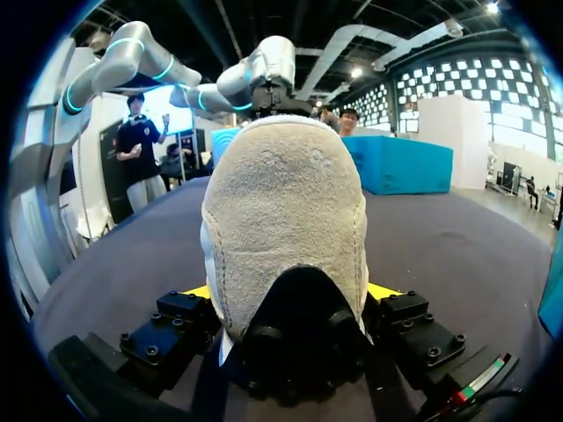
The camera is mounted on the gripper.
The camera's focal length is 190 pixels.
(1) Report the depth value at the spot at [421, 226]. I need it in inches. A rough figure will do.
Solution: 9
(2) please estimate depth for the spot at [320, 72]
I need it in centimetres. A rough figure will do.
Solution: 467
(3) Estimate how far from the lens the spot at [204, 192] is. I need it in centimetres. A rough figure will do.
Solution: 53
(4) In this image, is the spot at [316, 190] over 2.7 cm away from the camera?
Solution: yes
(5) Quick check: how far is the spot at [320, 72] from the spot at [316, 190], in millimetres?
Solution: 6621
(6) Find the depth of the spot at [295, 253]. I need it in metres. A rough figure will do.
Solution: 0.06
